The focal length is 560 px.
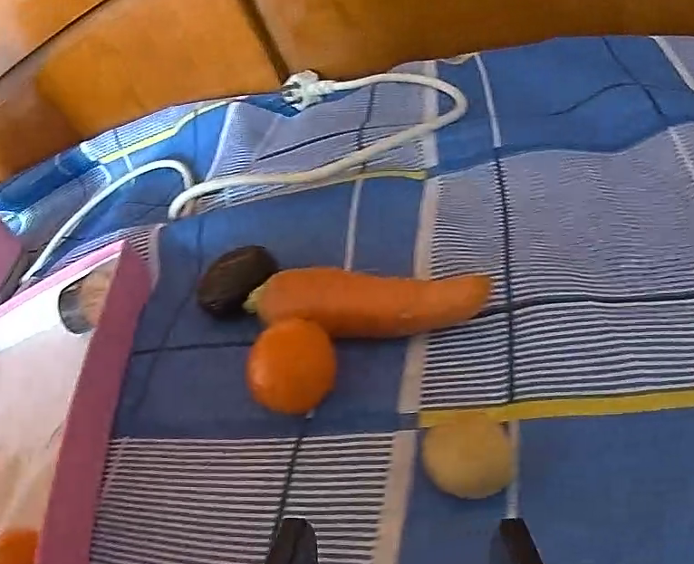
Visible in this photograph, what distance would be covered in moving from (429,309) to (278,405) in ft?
0.219

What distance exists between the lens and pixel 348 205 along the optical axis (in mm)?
296

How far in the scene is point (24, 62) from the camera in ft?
1.518

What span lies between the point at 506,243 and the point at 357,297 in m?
0.071

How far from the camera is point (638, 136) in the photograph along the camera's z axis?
0.253 m

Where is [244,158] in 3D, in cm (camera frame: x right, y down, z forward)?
(-7.4, -9.0, 39.1)

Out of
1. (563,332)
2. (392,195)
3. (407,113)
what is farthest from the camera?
(407,113)

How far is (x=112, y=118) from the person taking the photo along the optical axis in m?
0.501

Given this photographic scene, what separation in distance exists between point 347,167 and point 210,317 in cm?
10.5

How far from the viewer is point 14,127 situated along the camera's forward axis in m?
0.517

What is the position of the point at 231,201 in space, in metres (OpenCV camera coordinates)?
(-0.070, -0.050, 0.332)

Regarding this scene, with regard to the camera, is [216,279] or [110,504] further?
[216,279]

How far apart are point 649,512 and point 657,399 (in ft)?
0.133

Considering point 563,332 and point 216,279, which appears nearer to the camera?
point 563,332

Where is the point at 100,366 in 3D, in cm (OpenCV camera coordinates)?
(-12.0, 3.6, 25.0)

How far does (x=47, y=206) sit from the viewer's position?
0.541 metres

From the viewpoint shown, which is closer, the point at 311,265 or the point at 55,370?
the point at 311,265

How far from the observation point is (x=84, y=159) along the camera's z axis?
0.505 meters

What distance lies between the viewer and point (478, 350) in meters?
0.202

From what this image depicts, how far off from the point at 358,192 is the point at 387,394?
13.3cm

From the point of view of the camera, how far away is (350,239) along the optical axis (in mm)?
277

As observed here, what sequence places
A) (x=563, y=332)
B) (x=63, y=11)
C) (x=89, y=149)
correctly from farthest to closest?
(x=89, y=149) → (x=63, y=11) → (x=563, y=332)

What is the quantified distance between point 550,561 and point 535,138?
22.3 cm
